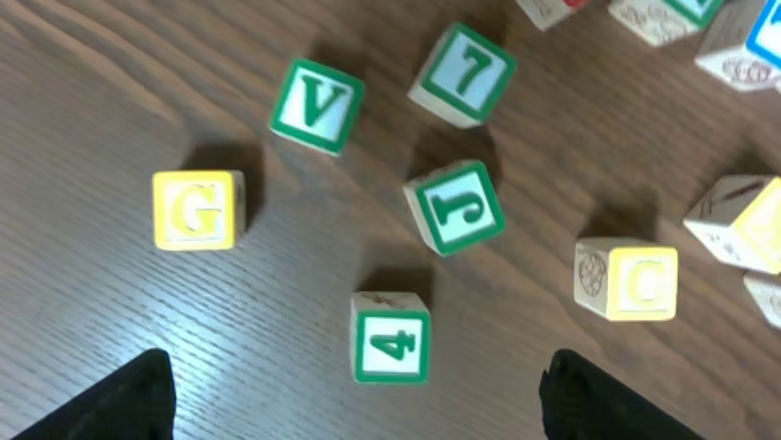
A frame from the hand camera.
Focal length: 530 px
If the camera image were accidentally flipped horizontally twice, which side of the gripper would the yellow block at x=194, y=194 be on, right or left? Left
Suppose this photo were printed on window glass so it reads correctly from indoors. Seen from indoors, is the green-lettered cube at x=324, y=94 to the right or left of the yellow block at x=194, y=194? Right
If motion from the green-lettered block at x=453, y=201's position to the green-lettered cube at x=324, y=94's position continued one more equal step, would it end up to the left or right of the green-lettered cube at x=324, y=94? Left
